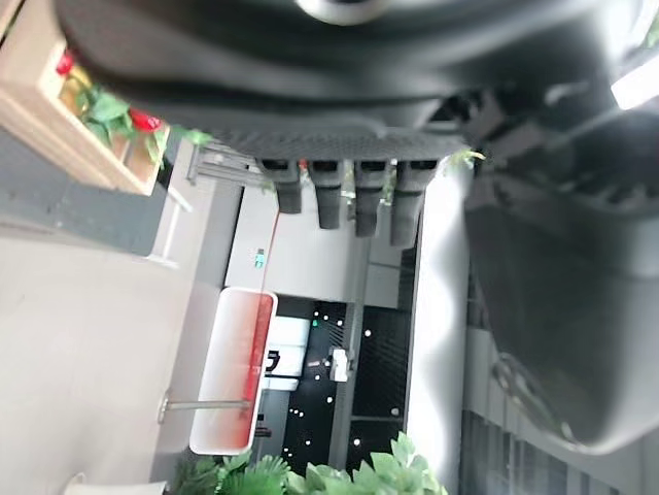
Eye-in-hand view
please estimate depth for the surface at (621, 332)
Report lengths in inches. 2.4 inches
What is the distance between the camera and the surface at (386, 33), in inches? 1.9 inches
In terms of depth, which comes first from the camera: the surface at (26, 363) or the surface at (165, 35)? The surface at (165, 35)
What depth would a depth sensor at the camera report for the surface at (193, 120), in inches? 2.4 inches
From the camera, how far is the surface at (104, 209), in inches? 29.5 inches
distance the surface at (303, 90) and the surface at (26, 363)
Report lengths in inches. 62.9 inches
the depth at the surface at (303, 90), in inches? 2.2 inches
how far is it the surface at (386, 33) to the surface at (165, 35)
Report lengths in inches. 1.4 inches
